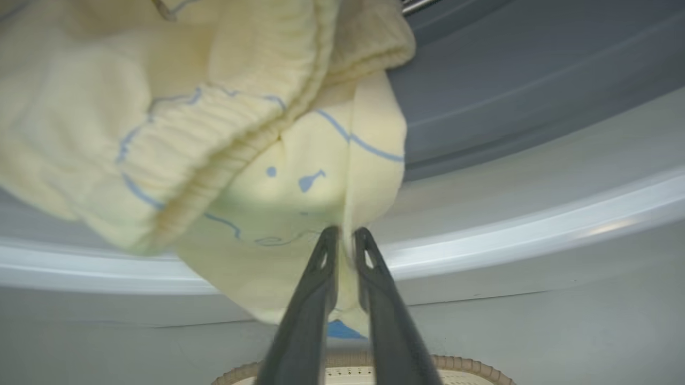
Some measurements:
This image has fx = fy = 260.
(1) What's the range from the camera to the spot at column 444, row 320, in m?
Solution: 0.275m.
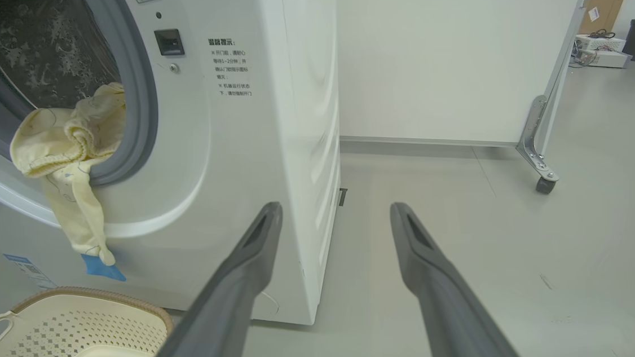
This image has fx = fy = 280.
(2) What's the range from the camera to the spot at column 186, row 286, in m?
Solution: 0.367m.
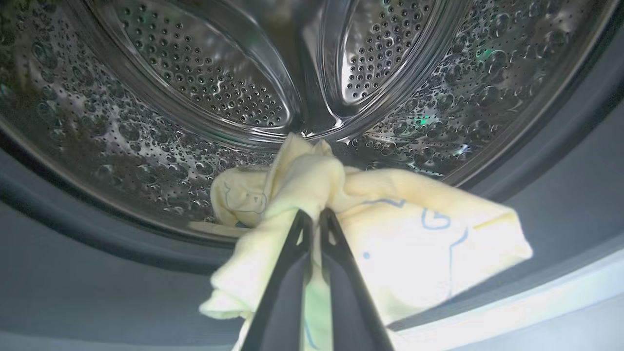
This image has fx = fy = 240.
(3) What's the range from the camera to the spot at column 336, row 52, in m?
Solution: 0.292m.
